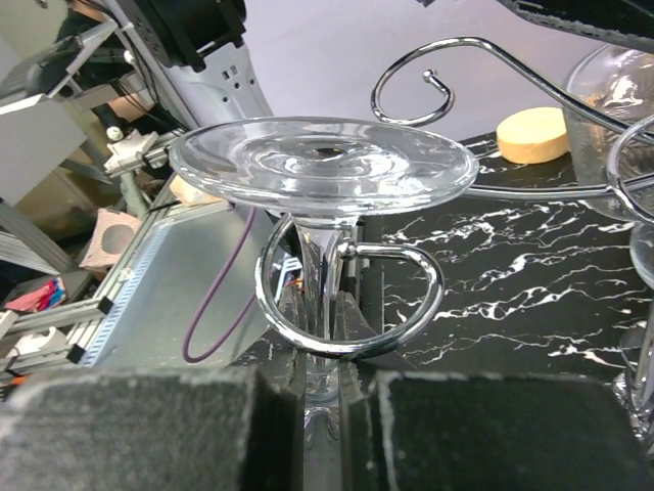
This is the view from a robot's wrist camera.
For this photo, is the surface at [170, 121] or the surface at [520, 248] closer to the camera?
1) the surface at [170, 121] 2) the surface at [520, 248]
2
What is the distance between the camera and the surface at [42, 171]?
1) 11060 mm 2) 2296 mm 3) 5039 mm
2
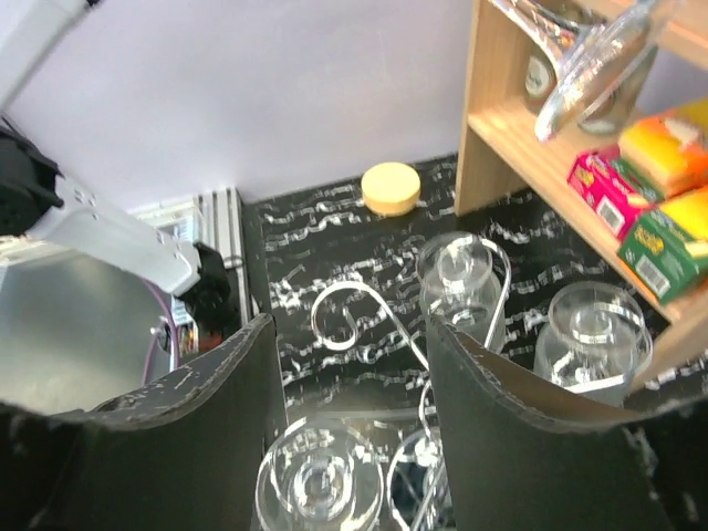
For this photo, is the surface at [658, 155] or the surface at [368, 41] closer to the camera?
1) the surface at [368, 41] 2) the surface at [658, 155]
2
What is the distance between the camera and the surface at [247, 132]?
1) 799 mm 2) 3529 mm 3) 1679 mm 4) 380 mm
1
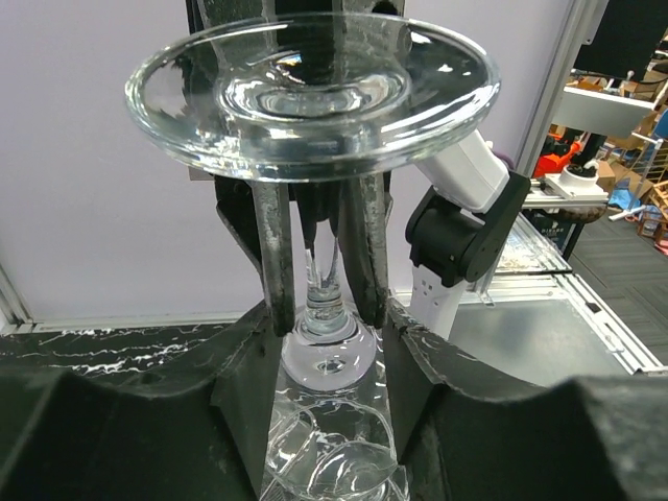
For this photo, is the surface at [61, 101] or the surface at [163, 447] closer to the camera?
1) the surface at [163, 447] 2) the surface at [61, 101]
1
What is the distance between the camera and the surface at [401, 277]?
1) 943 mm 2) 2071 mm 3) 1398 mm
1
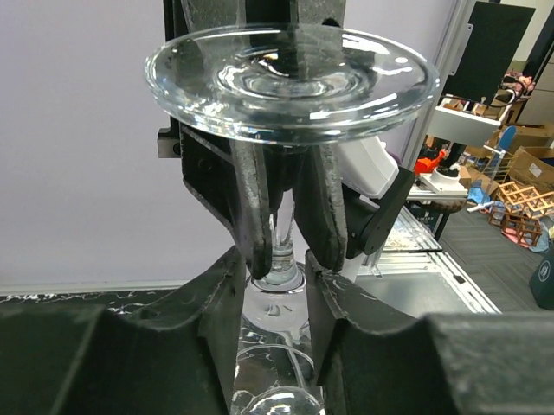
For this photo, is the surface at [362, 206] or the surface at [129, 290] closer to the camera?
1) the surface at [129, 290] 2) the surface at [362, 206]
2
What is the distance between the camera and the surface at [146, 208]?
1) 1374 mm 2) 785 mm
2
